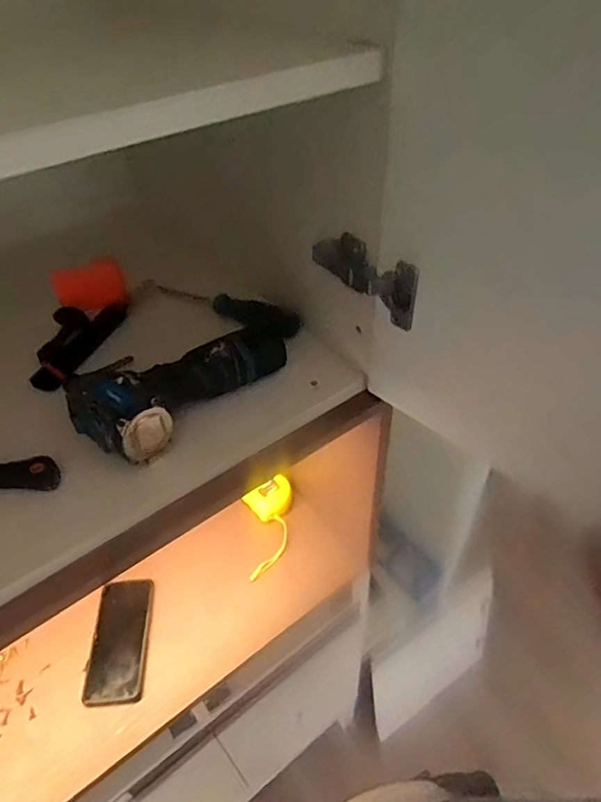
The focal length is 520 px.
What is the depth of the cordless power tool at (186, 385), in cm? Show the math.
Opposite edges: (72, 426), (285, 350)
Physical size across the view ≈ 21.9 cm
Apparent size = √((285 − 72)² + (426 − 350)²) = 226 px
Depth = focal length × physical size ÷ apparent size = 520 × 21.9 ÷ 226 = 50.4 cm
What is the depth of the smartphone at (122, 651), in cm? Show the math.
Opposite edges: (127, 580), (110, 706)
Physical size across the view ≈ 18.1 cm
Apparent size = √((127 − 110)² + (706 − 580)²) = 127 px
Depth = focal length × physical size ÷ apparent size = 520 × 18.1 ÷ 127 = 74.1 cm
